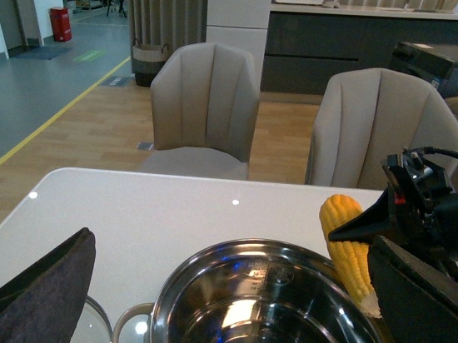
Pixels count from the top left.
From the wrist camera, does the corn show up left or right of the gripper? Right, as far as I can tell.
what's the forward distance to the pot @ [255, 303] from the fingertips along the approach axis
Roughly is fine. Roughly 0.21 meters.
How do I reposition the tool tip sideways and up or down so it's aimed at the pot @ [255, 303]? Roughly is fine. The offset is 0.06 meters to the right and 0.29 meters down.
How much distance separates the camera from the corn? Roughly is fine. 0.35 meters.
